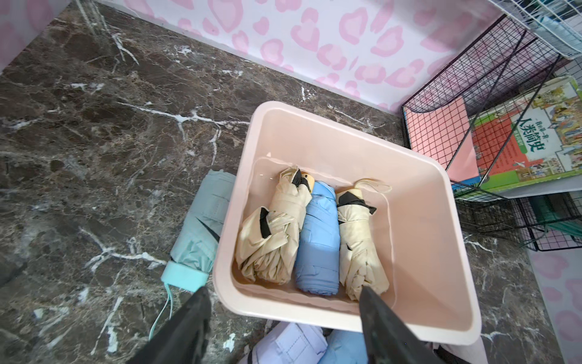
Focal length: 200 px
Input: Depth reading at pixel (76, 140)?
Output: approx. 30.5 centimetres
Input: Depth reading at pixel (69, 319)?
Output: approx. 23.4 centimetres
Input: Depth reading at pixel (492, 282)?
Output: approx. 44.3 centimetres
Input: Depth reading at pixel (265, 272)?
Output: approx. 25.7 centimetres
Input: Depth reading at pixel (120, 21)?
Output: approx. 40.6 centimetres
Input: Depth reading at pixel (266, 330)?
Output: approx. 28.7 centimetres
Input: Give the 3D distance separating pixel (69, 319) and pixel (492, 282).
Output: approx. 73.5 centimetres
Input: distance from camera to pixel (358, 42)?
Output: approx. 44.1 centimetres
